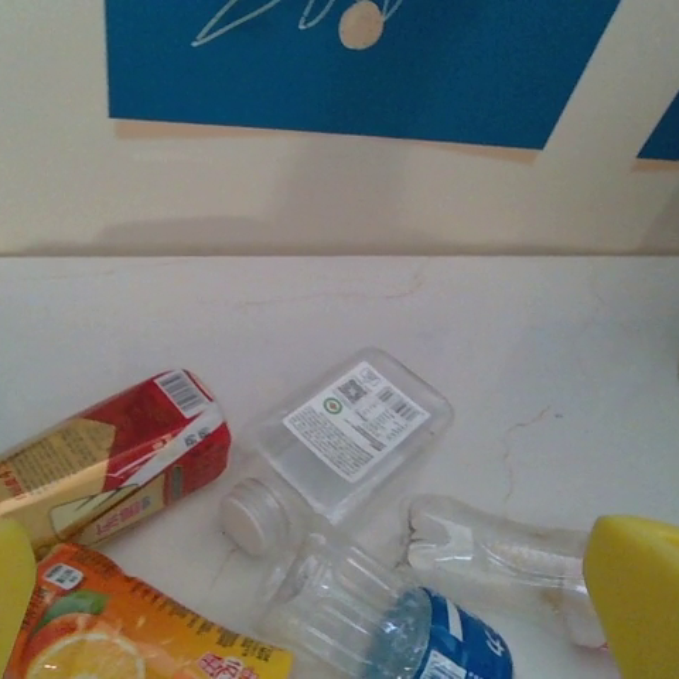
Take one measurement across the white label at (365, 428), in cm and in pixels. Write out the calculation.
Real span ≈ 5.8 cm
Edges: (328, 387), (387, 453)
Span in pixels = √((387 − 328)² + (453 − 387)²) = 89 px
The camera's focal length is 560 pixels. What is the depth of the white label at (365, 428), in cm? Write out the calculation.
Distance = focal length × real span / span in pixels = 560 × 5.8 / 89 = 36.5 cm
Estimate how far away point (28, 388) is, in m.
0.387
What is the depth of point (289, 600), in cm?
25.9
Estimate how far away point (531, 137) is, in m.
0.546
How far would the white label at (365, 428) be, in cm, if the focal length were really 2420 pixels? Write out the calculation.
Distance = focal length × real span / span in pixels = 2420 × 5.8 / 89 = 157.7 cm
